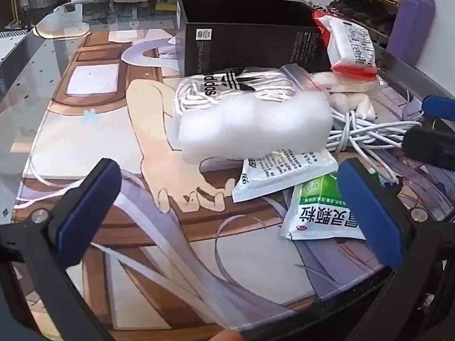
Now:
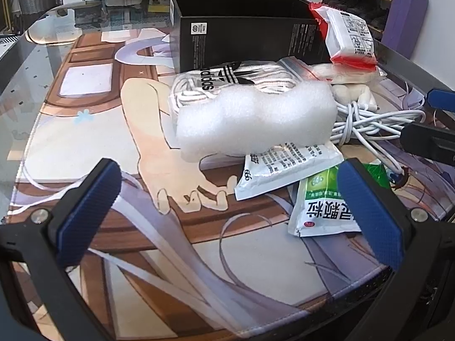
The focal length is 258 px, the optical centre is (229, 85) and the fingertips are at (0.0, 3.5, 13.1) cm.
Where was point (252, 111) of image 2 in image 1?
[251, 119]
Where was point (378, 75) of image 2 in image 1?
[379, 84]
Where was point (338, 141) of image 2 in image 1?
[334, 148]
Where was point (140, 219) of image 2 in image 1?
[141, 217]
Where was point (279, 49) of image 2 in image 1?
[282, 56]
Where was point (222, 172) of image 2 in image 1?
[221, 174]
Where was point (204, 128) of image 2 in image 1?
[205, 134]
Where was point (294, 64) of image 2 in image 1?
[296, 71]
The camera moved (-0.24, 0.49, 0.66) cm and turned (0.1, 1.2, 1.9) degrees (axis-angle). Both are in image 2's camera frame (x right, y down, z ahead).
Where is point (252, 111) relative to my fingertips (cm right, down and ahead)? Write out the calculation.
In image 1: (251, 119)
Lens distortion: small
Without the rotation = (251, 119) rotated by (-0.1, -1.2, -1.9) degrees = (247, 119)
Disparity in y = 119 - 111 = 8 px, too small to triangulate
Depth by eye ≈ 13.6 cm
Right of the camera = (x - centre x) * depth / focal length = (252 - 229) * 13.6 / 258 = 1.2 cm
Down from the camera = (y - centre y) * depth / focal length = (111 - 85) * 13.6 / 258 = 1.4 cm
From the fingertips = (right, down, depth) - fingertips = (1.2, 1.4, 13.6) - (0.0, 3.5, 13.1) = (1.2, -2.1, 0.5) cm
Between the fingers? no
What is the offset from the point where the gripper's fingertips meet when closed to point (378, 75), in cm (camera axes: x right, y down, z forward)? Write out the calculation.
In image 1: (379, 84)
Lens distortion: too large to triangulate
Depth by eye ≈ 22.6 cm
Right of the camera ≈ 14.8 cm
Down from the camera ≈ -1.0 cm
From the fingertips = (right, down, depth) - fingertips = (14.8, -1.0, 22.6) - (0.0, 3.5, 13.1) = (14.8, -4.5, 9.5) cm
Between the fingers? no
